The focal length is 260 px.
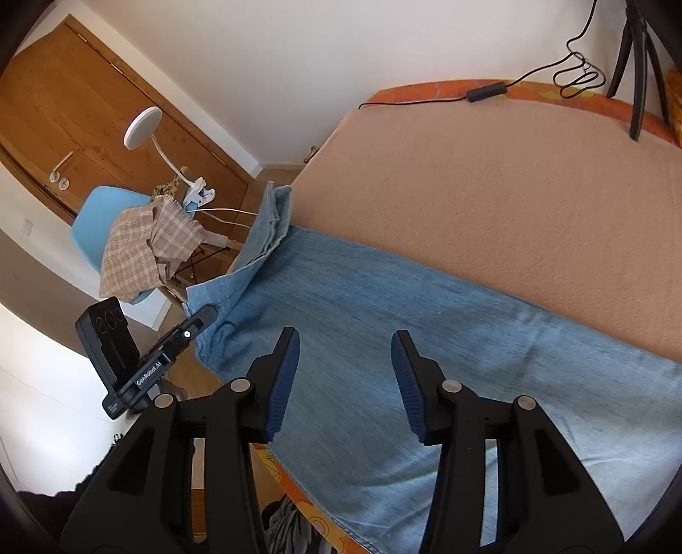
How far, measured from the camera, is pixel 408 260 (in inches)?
9.33

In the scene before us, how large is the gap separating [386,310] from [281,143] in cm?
113.0

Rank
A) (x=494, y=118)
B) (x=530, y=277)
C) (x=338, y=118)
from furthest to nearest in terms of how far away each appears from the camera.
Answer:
(x=338, y=118)
(x=494, y=118)
(x=530, y=277)

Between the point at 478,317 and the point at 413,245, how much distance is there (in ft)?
0.321

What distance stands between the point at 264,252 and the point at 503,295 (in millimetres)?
288

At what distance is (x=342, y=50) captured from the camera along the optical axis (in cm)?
44.3

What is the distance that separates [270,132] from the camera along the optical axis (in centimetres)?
106.0

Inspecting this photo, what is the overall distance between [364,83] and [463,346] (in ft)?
2.000

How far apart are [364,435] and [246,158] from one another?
1.735 m

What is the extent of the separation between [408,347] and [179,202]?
77.3 cm

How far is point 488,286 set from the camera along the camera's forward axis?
18.6cm

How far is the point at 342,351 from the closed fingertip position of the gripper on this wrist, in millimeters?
103

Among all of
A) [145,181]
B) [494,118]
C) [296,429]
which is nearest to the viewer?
[296,429]

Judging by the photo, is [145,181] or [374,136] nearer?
[374,136]

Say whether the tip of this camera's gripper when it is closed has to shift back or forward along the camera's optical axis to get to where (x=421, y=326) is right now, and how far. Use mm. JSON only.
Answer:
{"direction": "forward", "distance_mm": 69}

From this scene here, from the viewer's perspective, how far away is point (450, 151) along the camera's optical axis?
28.4 centimetres

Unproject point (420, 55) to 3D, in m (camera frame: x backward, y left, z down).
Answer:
(-0.362, -0.149, -0.407)

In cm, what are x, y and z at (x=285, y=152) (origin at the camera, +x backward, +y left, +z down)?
(-119.6, 28.2, -57.5)

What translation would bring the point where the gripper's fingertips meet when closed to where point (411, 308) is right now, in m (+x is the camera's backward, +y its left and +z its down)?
(-0.082, -0.056, -0.003)

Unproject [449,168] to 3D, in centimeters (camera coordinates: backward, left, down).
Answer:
(-27.0, -12.4, -11.6)

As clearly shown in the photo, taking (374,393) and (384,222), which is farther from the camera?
(384,222)

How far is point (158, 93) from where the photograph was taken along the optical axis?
1.032m

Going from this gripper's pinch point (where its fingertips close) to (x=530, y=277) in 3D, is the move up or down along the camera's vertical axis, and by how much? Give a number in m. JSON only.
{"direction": "up", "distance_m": 0.030}

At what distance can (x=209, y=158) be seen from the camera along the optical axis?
53.16 inches

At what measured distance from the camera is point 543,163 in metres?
0.203

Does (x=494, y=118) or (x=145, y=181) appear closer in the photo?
(x=494, y=118)

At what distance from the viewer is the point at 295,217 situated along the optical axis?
388 mm
